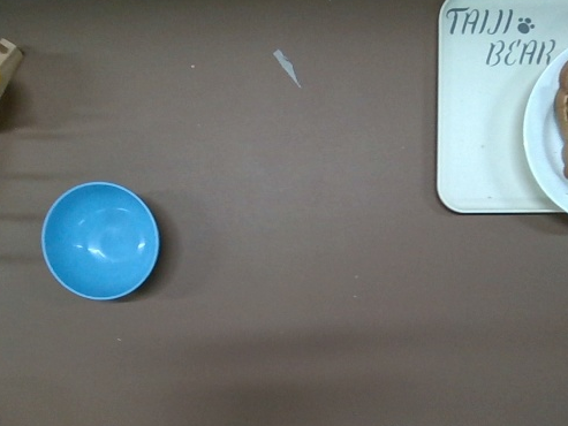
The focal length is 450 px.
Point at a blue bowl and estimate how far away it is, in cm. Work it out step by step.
Position in the image: (100, 243)
Endpoints: (58, 199), (142, 283)
Size in the image = √((142 − 58)² + (283 − 199)²) = 119 px
Real size ≈ 13.4 cm
Distance = focal length × real size ÷ size in the image = 450 × 13.4 ÷ 119 = 50.7 cm
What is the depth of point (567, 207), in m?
0.523
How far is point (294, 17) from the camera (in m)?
0.538
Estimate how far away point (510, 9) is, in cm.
53.4
